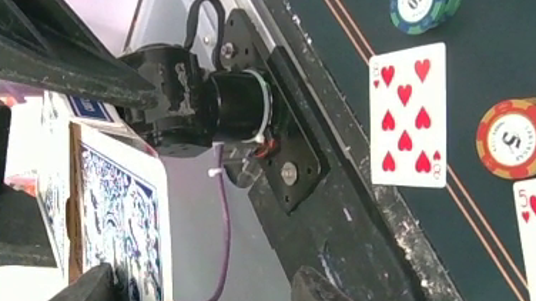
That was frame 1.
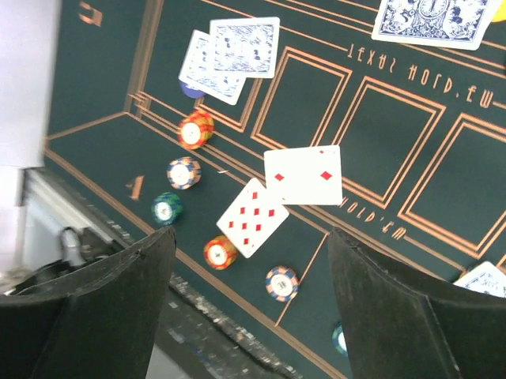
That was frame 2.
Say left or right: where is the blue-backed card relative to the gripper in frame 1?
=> Left
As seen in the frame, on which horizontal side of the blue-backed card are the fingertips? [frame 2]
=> Left
